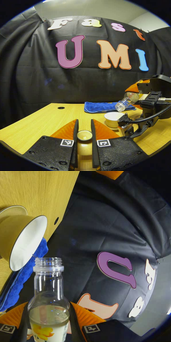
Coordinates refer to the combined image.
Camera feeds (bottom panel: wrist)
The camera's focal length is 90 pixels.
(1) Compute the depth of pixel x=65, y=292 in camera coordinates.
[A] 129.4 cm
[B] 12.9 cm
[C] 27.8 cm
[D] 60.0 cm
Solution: D
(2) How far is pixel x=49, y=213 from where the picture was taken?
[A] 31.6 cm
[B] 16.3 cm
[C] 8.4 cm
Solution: A
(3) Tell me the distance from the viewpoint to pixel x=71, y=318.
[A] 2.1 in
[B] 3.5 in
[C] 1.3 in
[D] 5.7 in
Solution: B
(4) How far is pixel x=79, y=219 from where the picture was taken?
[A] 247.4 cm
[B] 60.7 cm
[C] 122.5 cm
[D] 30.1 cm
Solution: B
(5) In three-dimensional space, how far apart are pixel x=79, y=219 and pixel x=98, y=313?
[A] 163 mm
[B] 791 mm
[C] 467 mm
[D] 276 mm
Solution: B
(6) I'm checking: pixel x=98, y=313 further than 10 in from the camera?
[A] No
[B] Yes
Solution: B
